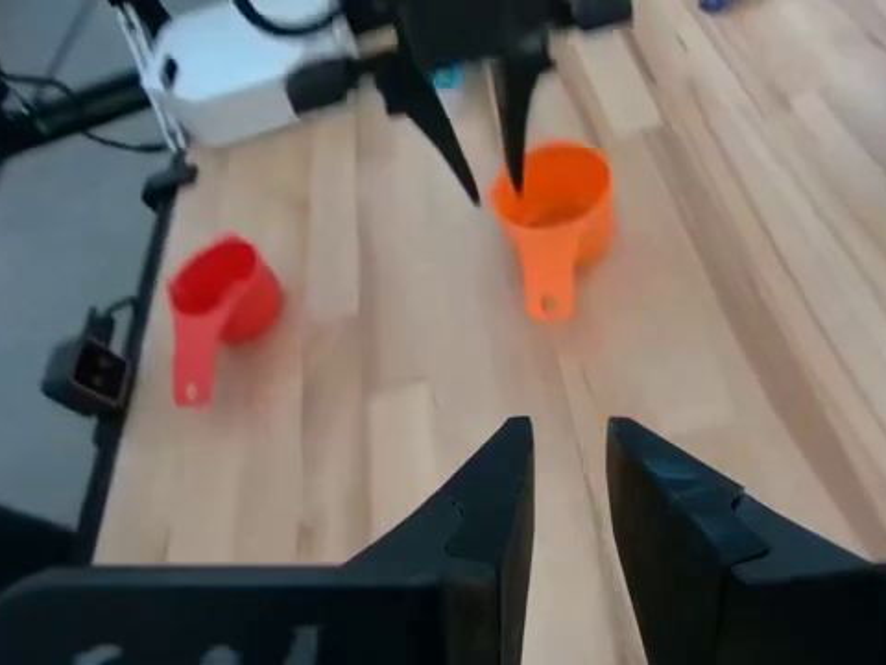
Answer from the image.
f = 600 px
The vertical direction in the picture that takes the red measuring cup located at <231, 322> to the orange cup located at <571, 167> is up.
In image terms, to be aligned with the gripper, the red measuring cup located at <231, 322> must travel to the right.
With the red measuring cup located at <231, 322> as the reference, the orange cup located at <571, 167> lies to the right in the picture.
